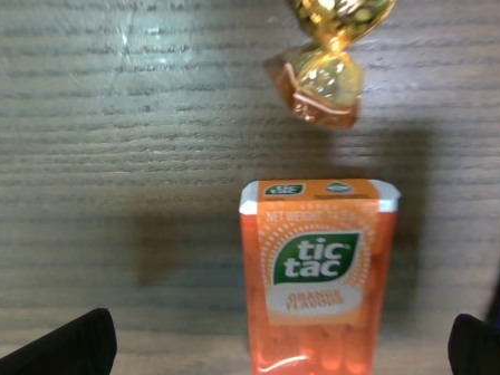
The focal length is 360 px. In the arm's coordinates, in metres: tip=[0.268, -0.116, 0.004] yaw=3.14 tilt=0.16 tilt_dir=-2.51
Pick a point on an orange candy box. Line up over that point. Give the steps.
Orange candy box: at (323, 278)
Where the gripper would land: (275, 332)
Gap right in the picture ≈ 0.012 m
Gap up in the picture ≈ 0.017 m
Picture right, in the arm's axes = (cos(yaw), sin(yaw)) = (cos(3.14), sin(3.14)) = (-1.000, 0.002)
Picture up, in the arm's axes = (-sin(yaw), cos(yaw)) = (-0.002, -1.000)
Move = gap right × picture right + gap up × picture up = 0.012 × (-1.000, 0.002) + 0.017 × (-0.002, -1.000) = (-0.012, -0.017) m
New position = tip + move = (0.268, -0.116) + (-0.012, -0.017) = (0.256, -0.133) m
Distance to move = √((-0.012)² + (-0.017)²) = 0.021 m
Lined up already (within 0.02 m)? 0.021 ≥ 0.02, so no
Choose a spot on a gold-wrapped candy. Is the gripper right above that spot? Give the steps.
Gold-wrapped candy: at (323, 67)
Where the gripper would land: (275, 332)
Gap right in the picture ≈ 0.013 m
Gap up in the picture ≈ 0.067 m
Picture right, in the arm's axes = (cos(yaw), sin(yaw)) = (cos(3.14), sin(3.14)) = (-1.000, 0.002)
Picture up, in the arm's axes = (-sin(yaw), cos(yaw)) = (-0.002, -1.000)
Move = gap right × picture right + gap up × picture up = 0.013 × (-1.000, 0.002) + 0.067 × (-0.002, -1.000) = (-0.013, -0.067) m
New position = tip + move = (0.268, -0.116) + (-0.013, -0.067) = (0.255, -0.183) m
Distance to move = √((-0.013)² + (-0.067)²) = 0.068 m
Lined up (within 0.02 m)? 0.068 ≥ 0.02, so no
